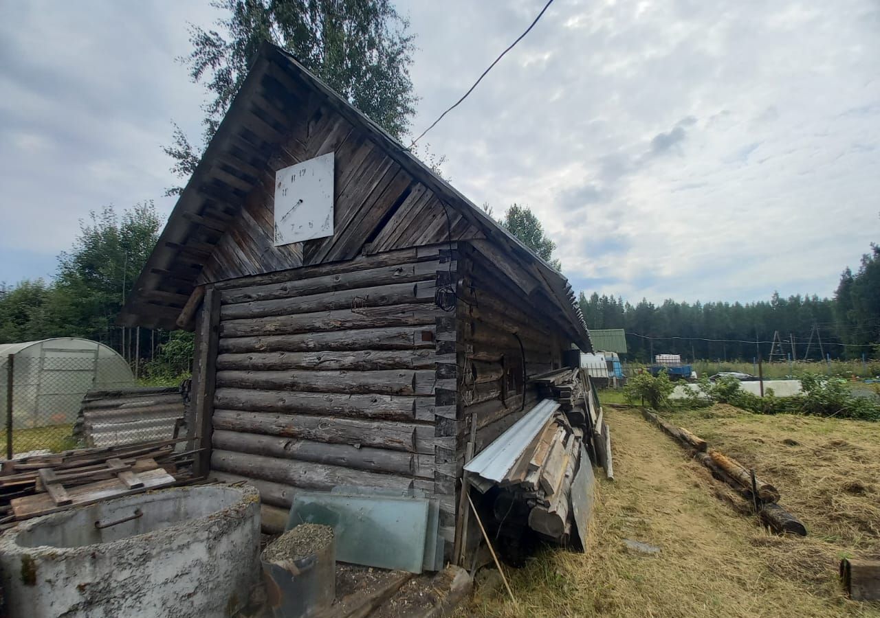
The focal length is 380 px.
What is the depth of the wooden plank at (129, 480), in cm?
373.8
